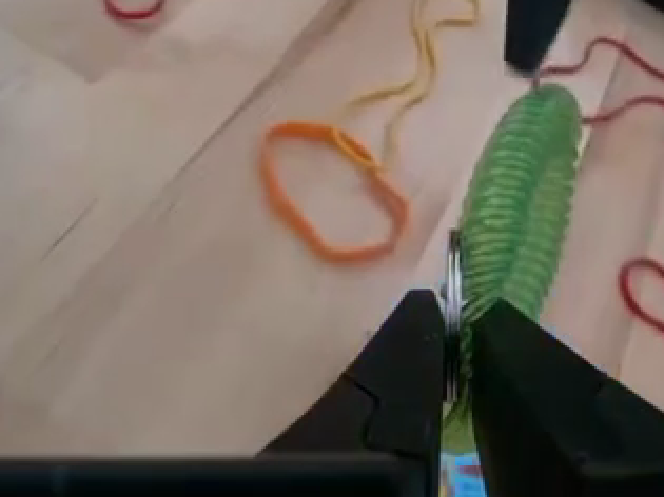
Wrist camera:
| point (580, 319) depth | 269mm |
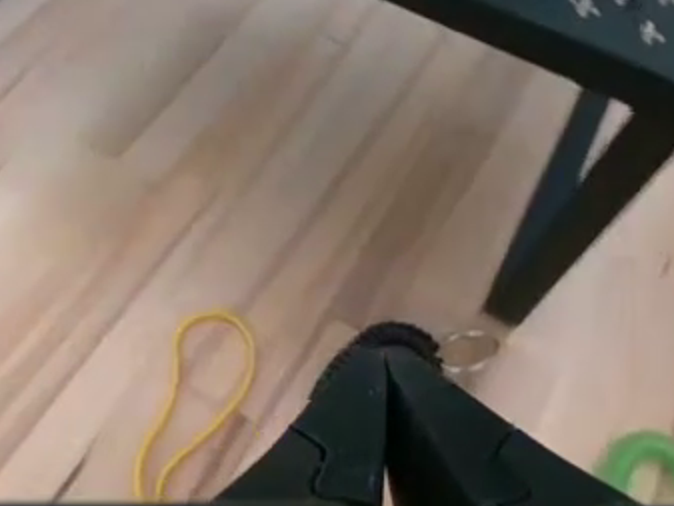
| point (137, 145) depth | 291mm |
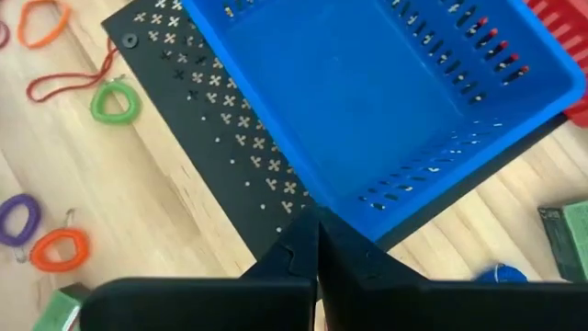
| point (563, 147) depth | 298mm |
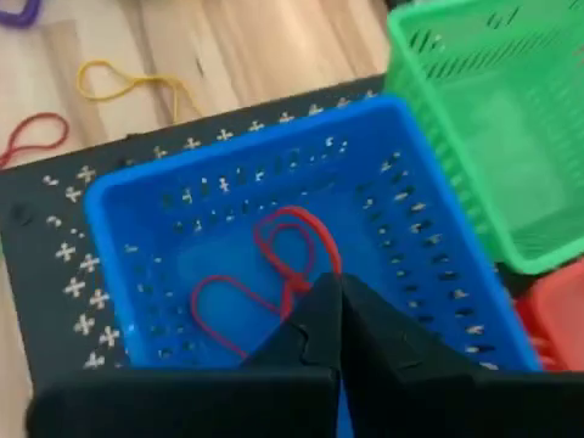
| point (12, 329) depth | 280mm |
